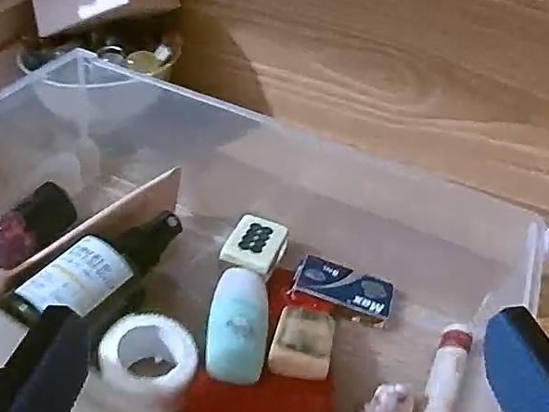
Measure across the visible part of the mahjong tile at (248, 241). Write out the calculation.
Physical size: about 2.8 cm
Opposite edges: (229, 235), (282, 253)
Size in the image = sqrt((282 - 229)^2 + (253 - 235)^2) = 56 px
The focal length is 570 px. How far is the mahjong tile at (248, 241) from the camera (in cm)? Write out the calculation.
Distance = focal length * physical size / size in the image = 570 * 2.8 / 56 = 28.5 cm
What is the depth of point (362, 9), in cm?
34.8
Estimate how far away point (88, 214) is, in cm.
30.9
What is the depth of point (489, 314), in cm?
25.3
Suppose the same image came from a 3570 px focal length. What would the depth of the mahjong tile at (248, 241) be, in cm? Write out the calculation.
Distance = focal length * physical size / size in the image = 3570 * 2.8 / 56 = 178.5 cm
